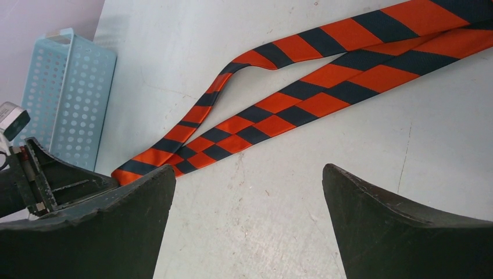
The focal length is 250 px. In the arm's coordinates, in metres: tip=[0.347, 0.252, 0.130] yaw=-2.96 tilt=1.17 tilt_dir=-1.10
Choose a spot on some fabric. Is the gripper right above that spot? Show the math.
Fabric: at (401, 40)
Where the gripper would land: (318, 176)
Offset right in the image ≈ 0.085 m
Offset up in the image ≈ 0.114 m
Image right, in the arm's axes = (cos(yaw), sin(yaw)) = (cos(-2.96), sin(-2.96)) = (-0.984, -0.181)
Image up, in the arm's axes = (-sin(yaw), cos(yaw)) = (0.181, -0.984)
Move = offset right * image right + offset up * image up = 0.085 * (-0.984, -0.181) + 0.114 * (0.181, -0.984) = (-0.063, -0.128) m
Target = tip + move = (0.347, 0.252) + (-0.063, -0.128) = (0.284, 0.124) m
Length of the move = sqrt((-0.063)^2 + (-0.128)^2) = 0.143 m
Lined up (within 0.02 m)? 0.143 >= 0.02, so no
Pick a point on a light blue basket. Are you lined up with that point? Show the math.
Light blue basket: at (72, 64)
Where the gripper would land: (318, 176)
Offset right in the image ≈ -0.391 m
Offset up in the image ≈ 0.204 m
Image right, in the arm's axes = (cos(yaw), sin(yaw)) = (cos(-2.96), sin(-2.96)) = (-0.984, -0.181)
Image up, in the arm's axes = (-sin(yaw), cos(yaw)) = (0.181, -0.984)
Move = offset right * image right + offset up * image up = -0.391 * (-0.984, -0.181) + 0.204 * (0.181, -0.984) = (0.422, -0.130) m
Target = tip + move = (0.347, 0.252) + (0.422, -0.130) = (0.769, 0.122) m
Length of the move = sqrt(0.422^2 + (-0.130)^2) = 0.442 m
Lined up (within 0.02 m)? 0.442 >= 0.02, so no
